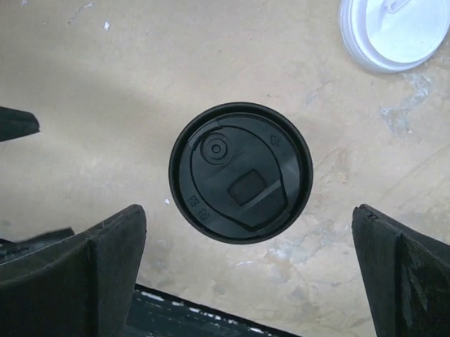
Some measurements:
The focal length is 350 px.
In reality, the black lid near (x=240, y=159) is 86 mm wide.
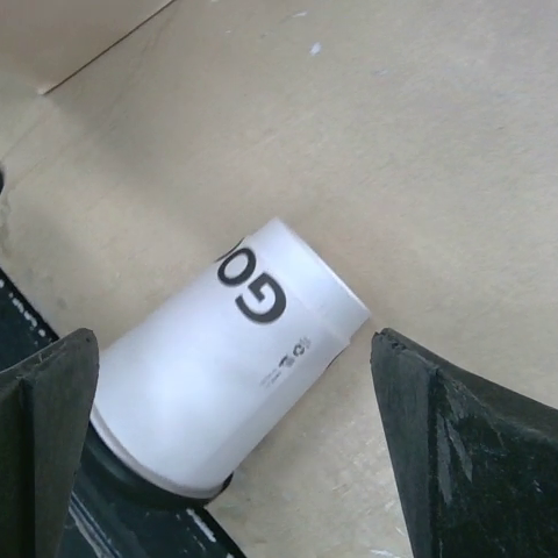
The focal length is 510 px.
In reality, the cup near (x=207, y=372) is 69 mm wide.
